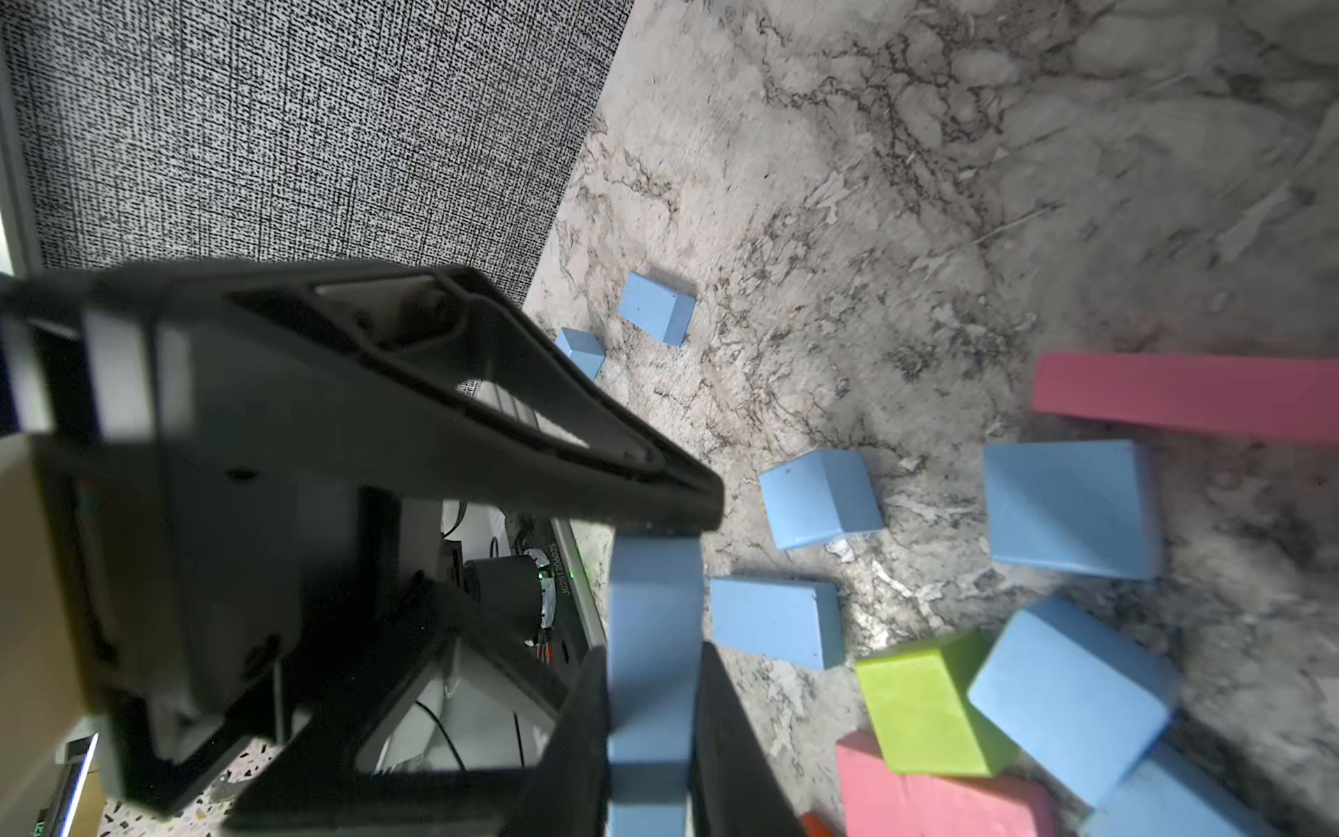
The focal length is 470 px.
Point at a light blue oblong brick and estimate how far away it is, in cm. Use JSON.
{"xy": [657, 309], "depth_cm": 30.1}
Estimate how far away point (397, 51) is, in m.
0.406
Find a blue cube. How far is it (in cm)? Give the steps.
Pixel: (1071, 687)
Edges: (1025, 751), (1119, 634)
Size in pixels = √((1119 - 1025)² + (751 - 634)²) = 150 px
Physical size ≈ 3.6 cm
Distance = focal length · physical size / size in pixels = 470 · 3.6 / 150 = 11.3 cm
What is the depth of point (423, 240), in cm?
50.3
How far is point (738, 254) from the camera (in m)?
0.267
